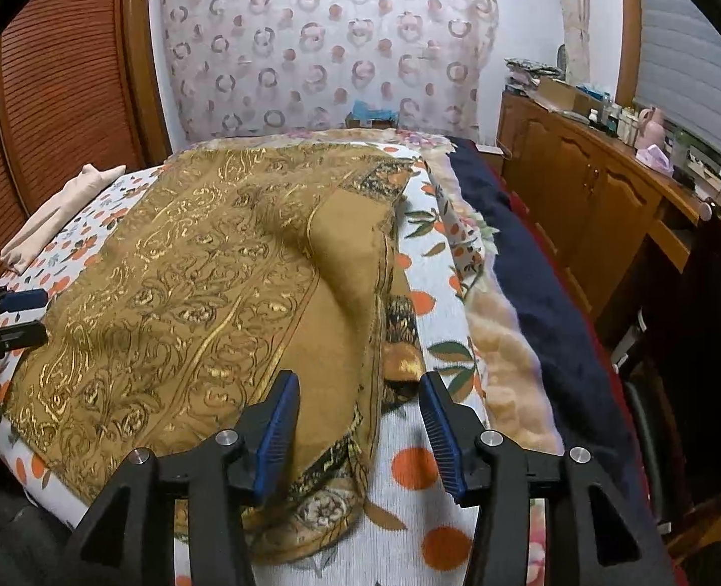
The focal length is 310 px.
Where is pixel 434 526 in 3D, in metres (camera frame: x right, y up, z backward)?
(0.029, -0.091, -0.094)

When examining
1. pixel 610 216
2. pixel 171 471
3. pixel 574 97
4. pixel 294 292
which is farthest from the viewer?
pixel 574 97

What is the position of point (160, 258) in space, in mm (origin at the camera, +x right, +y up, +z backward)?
(-148, 26, -194)

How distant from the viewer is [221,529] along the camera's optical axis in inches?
1.73

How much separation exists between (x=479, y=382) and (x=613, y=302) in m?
1.190

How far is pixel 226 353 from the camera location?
133 mm

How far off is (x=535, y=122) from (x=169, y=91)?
8.050 feet

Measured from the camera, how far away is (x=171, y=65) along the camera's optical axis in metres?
1.459

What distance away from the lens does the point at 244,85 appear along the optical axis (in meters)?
1.656

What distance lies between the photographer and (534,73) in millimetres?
1264

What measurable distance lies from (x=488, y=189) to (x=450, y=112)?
1267 millimetres

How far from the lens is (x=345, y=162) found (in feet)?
0.889

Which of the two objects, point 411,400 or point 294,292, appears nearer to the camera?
point 411,400

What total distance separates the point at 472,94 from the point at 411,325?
2.128 m

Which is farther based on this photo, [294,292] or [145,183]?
[145,183]

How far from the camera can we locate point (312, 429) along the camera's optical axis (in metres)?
0.109

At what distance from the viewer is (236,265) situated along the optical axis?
0.610 feet

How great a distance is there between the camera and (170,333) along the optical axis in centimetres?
13.9

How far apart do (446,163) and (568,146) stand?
0.683 meters

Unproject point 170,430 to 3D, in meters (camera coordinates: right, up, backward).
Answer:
(-0.082, -0.058, -0.105)

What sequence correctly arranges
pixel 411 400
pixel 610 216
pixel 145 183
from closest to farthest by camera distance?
1. pixel 411 400
2. pixel 145 183
3. pixel 610 216

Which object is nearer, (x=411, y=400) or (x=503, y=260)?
(x=411, y=400)

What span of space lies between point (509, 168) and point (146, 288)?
6.908 feet
